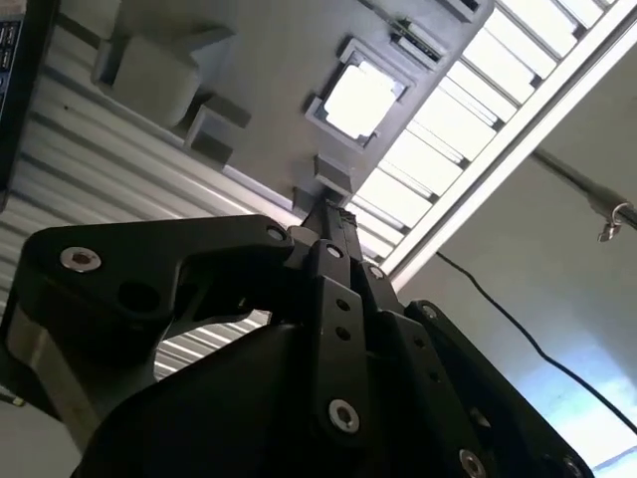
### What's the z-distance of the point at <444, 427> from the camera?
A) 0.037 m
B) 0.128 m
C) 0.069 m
C

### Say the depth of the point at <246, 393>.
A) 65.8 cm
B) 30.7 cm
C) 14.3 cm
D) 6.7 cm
D

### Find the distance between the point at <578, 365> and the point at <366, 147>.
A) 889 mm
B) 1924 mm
B

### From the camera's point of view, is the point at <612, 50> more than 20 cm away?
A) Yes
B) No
A

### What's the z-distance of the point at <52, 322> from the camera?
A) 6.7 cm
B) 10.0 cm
A

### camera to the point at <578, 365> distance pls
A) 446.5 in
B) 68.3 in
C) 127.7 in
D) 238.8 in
B

